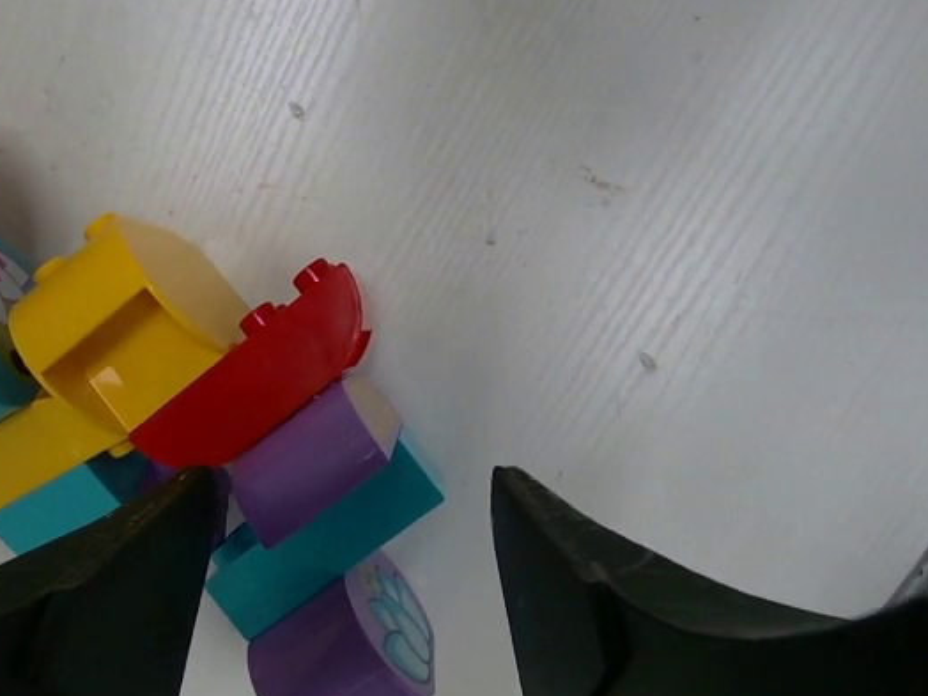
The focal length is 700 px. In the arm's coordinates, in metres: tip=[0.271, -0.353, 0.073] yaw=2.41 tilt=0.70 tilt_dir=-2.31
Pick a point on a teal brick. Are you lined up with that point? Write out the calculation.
Teal brick: pixel (335, 546)
Going straight down, the gripper lands at: (347, 480)
Offset right in the image ≈ -0.003 m
Offset up in the image ≈ -0.022 m
Image right, in the arm's axes = (cos(yaw), sin(yaw)) = (cos(2.41), sin(2.41)) = (-0.744, 0.668)
Image up, in the arm's axes = (-sin(yaw), cos(yaw)) = (-0.668, -0.744)
Move = offset right × image right + offset up × image up = -0.003 × (-0.744, 0.668) + (-0.022) × (-0.668, -0.744) = (0.017, 0.014) m
New position = tip + move = (0.271, -0.353) + (0.017, 0.014) = (0.288, -0.339) m
Length of the move = √(0.017² + 0.014²) = 0.022 m
Lined up (within 0.02 m)? 0.022 ≥ 0.02, so no
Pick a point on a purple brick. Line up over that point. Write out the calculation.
Purple brick: pixel (309, 457)
Going straight down, the gripper lands at: (347, 480)
Offset right in the image ≈ -0.008 m
Offset up in the image ≈ 0.006 m
Image right, in the arm's axes = (cos(yaw), sin(yaw)) = (cos(2.41), sin(2.41)) = (-0.744, 0.668)
Image up, in the arm's axes = (-sin(yaw), cos(yaw)) = (-0.668, -0.744)
Move = offset right × image right + offset up × image up = -0.008 × (-0.744, 0.668) + 0.006 × (-0.668, -0.744) = (0.002, -0.010) m
New position = tip + move = (0.271, -0.353) + (0.002, -0.010) = (0.273, -0.363) m
Length of the move = √(0.002² + (-0.010)²) = 0.010 m
Already lined up (within 0.02 m)? 0.010 < 0.02, so yes
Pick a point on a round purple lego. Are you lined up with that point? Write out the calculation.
Round purple lego: pixel (346, 652)
Going straight down, the gripper lands at: (347, 480)
Offset right in the image ≈ -0.001 m
Offset up in the image ≈ -0.042 m
Image right, in the arm's axes = (cos(yaw), sin(yaw)) = (cos(2.41), sin(2.41)) = (-0.744, 0.668)
Image up, in the arm's axes = (-sin(yaw), cos(yaw)) = (-0.668, -0.744)
Move = offset right × image right + offset up × image up = -0.001 × (-0.744, 0.668) + (-0.042) × (-0.668, -0.744) = (0.029, 0.031) m
New position = tip + move = (0.271, -0.353) + (0.029, 0.031) = (0.300, -0.322) m
Length of the move = √(0.029² + 0.031²) = 0.042 m
Lined up (within 0.02 m)? 0.042 ≥ 0.02, so no
